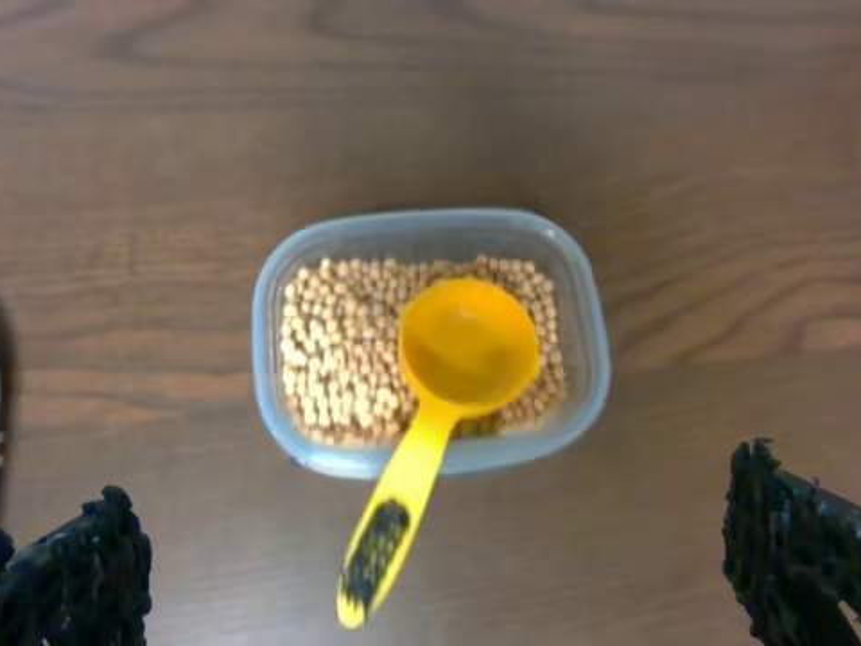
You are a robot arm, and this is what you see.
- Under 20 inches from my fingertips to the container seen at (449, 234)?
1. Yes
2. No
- 1
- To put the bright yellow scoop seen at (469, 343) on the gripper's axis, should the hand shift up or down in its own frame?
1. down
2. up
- 1
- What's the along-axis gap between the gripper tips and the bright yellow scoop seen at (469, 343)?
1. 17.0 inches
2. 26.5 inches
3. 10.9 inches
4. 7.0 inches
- 4
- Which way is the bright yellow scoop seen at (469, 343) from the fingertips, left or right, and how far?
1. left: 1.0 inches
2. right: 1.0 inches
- 2
